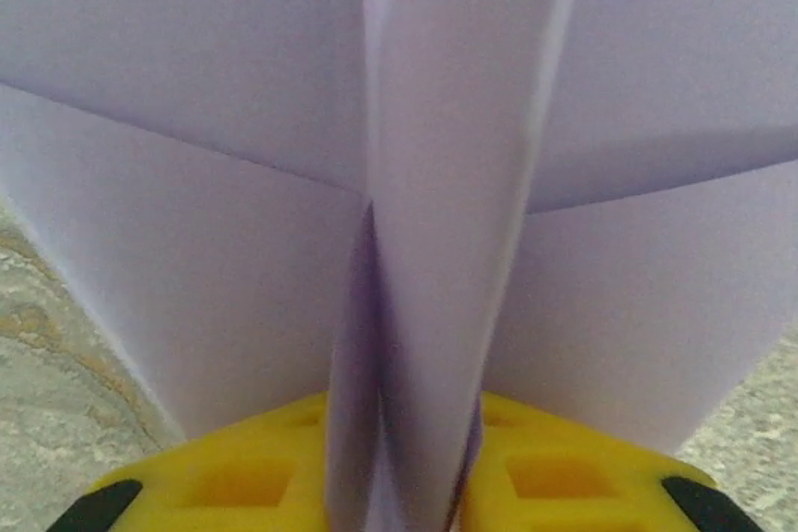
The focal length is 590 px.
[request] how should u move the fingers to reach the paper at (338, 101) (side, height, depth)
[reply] Left 9 mm / up 48 mm / forward 12 mm
